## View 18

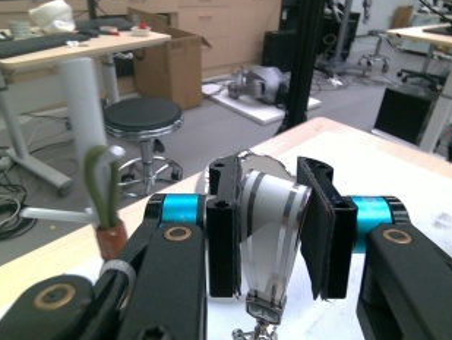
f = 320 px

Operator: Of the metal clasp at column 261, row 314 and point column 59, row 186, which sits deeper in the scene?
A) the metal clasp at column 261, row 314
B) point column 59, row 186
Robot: B)
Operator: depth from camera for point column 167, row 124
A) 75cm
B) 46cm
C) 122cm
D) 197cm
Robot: C)
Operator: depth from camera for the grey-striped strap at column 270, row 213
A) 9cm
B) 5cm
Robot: A)
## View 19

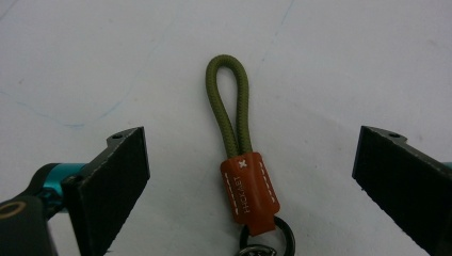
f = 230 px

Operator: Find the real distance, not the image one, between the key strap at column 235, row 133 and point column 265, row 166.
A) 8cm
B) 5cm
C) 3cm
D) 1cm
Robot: C)
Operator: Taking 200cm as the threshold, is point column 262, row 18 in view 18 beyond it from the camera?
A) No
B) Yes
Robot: B)
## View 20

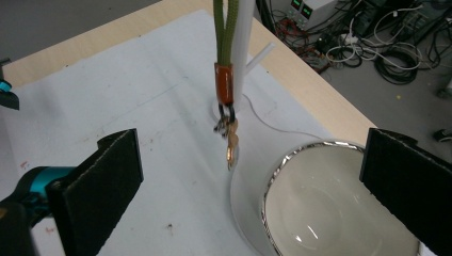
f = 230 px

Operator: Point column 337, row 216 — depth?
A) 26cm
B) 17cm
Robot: A)
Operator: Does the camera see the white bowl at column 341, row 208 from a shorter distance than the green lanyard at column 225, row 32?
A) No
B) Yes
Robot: A)
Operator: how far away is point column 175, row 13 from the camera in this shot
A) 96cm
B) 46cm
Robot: B)
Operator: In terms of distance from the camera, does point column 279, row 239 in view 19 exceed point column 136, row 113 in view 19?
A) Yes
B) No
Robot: B)
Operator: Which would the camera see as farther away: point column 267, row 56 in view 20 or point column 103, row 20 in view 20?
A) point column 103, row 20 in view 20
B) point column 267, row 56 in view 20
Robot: A)
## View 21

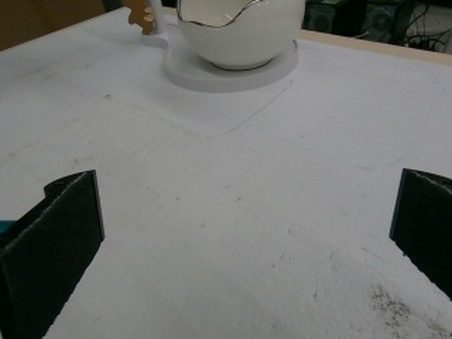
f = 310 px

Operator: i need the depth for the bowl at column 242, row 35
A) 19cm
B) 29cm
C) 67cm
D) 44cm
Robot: B)
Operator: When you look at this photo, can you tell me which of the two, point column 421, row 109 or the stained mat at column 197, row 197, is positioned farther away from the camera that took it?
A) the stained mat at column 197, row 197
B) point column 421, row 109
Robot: B)
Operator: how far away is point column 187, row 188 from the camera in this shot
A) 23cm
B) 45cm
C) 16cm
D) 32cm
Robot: A)
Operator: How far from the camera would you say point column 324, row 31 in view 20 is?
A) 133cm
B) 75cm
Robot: A)
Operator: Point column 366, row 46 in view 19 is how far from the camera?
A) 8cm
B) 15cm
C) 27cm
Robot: B)
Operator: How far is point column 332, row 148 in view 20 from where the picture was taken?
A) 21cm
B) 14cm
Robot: A)
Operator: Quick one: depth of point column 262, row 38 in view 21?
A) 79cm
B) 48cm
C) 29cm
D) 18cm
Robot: C)
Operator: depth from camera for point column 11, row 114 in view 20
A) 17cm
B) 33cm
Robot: B)
